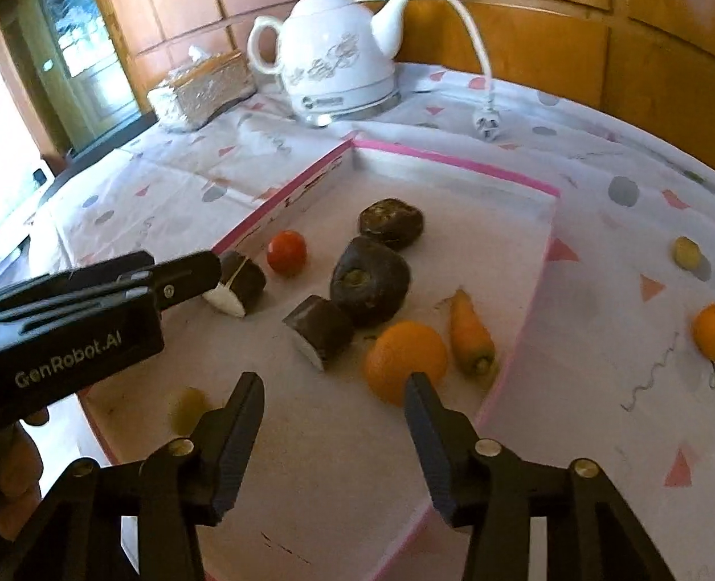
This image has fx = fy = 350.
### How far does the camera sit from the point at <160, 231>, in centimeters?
30.4 centimeters

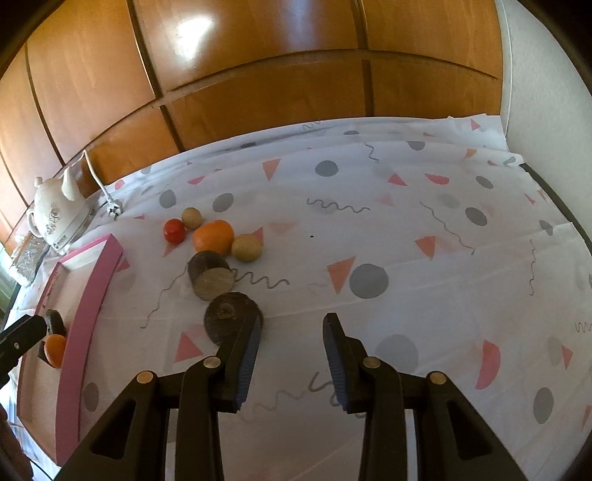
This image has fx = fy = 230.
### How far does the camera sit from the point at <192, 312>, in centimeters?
17.6 centimeters

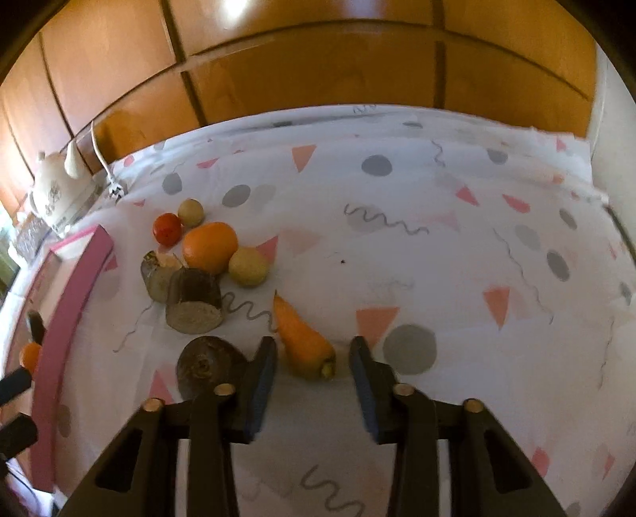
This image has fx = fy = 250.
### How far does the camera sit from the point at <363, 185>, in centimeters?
20.1 centimeters

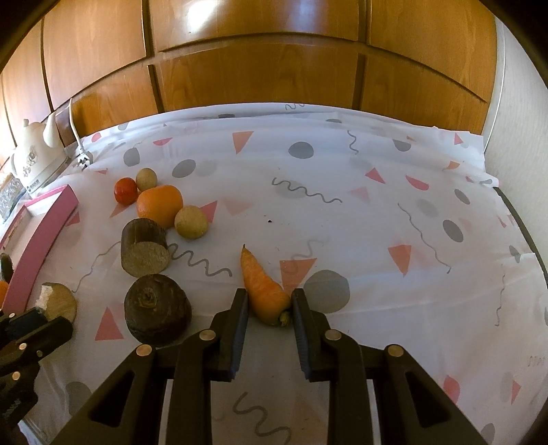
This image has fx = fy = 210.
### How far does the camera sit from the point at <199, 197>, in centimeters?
18.8 centimeters

